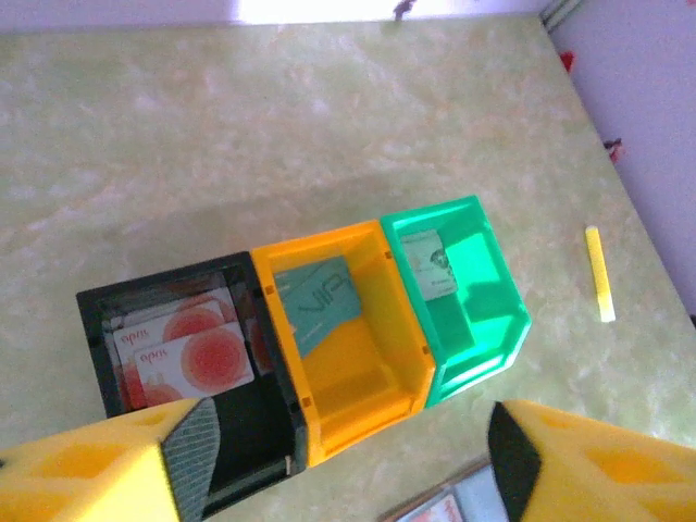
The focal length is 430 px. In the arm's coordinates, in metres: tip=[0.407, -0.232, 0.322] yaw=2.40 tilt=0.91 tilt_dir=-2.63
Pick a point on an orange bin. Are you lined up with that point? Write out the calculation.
Orange bin: at (348, 337)
Spot straight below the gripper: (217, 404)
Offset right in the image: about 0.118 m
Offset up in the image: about 0.066 m
Image right, in the arm's axes = (cos(yaw), sin(yaw)) = (cos(2.40), sin(2.40)) = (-0.737, 0.675)
Image up, in the arm's axes = (-sin(yaw), cos(yaw)) = (-0.675, -0.737)
Move = offset right * image right + offset up * image up = 0.118 * (-0.737, 0.675) + 0.066 * (-0.675, -0.737) = (-0.132, 0.031) m
New position = tip + move = (0.407, -0.232) + (-0.132, 0.031) = (0.275, -0.201) m
Length of the move = sqrt((-0.132)^2 + 0.031^2) = 0.136 m
Lined up (within 0.02 m)? 0.136 >= 0.02, so no
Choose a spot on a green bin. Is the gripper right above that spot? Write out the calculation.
Green bin: at (457, 305)
Spot straight below the gripper: (217, 404)
Offset right in the image: about 0.248 m
Offset up in the image: about 0.112 m
Image right, in the arm's axes = (cos(yaw), sin(yaw)) = (cos(2.40), sin(2.40)) = (-0.737, 0.675)
Image up, in the arm's axes = (-sin(yaw), cos(yaw)) = (-0.675, -0.737)
Move = offset right * image right + offset up * image up = 0.248 * (-0.737, 0.675) + 0.112 * (-0.675, -0.737) = (-0.258, 0.085) m
New position = tip + move = (0.407, -0.232) + (-0.258, 0.085) = (0.149, -0.147) m
Length of the move = sqrt((-0.258)^2 + 0.085^2) = 0.272 m
Lined up (within 0.02 m)? 0.272 >= 0.02, so no
